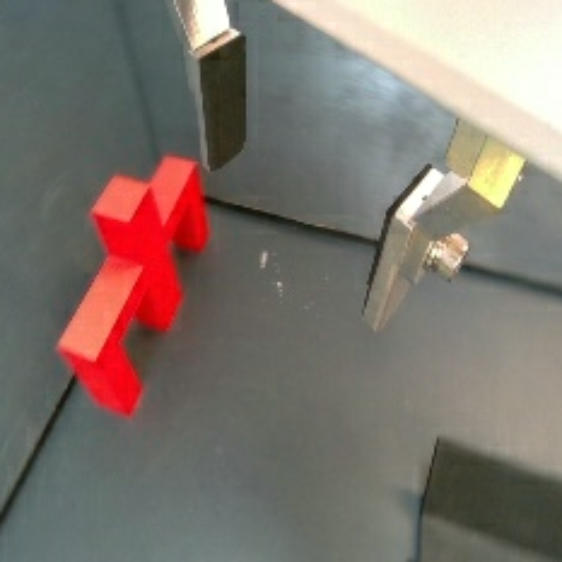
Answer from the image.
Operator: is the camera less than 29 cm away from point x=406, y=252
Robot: Yes.
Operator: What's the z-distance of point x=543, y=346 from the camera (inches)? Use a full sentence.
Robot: The camera is separated from point x=543, y=346 by 12.3 in.
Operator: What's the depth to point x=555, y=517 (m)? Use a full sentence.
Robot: The depth of point x=555, y=517 is 0.227 m.
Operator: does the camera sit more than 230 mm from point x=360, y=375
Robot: Yes.
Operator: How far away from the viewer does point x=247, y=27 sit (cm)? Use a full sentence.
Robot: Relative to the camera, point x=247, y=27 sits at a depth of 37.5 cm.
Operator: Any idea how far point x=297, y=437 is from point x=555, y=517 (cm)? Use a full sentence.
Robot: Going straight from point x=297, y=437 to point x=555, y=517 covers 16.2 cm.
